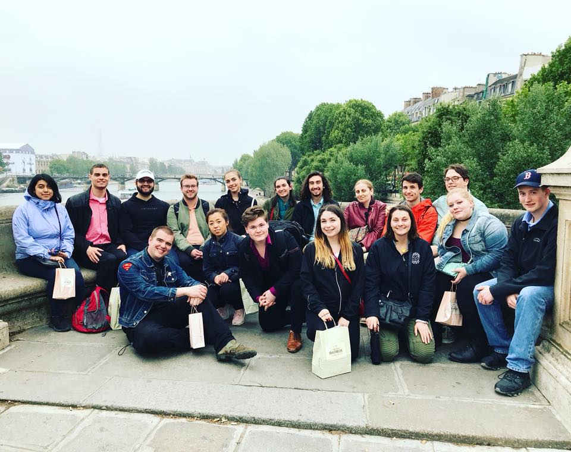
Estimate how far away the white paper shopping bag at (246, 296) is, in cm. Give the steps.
Endpoints: (241, 279), (249, 314)
True span ≈ 37.9 cm
Span in the image = √((249 - 241)² + (314 - 279)²) = 36 px
Focal length ≈ 420 px
Depth = focal length · true span / span in the image = 420 · 37.9 / 36 = 442.2 cm
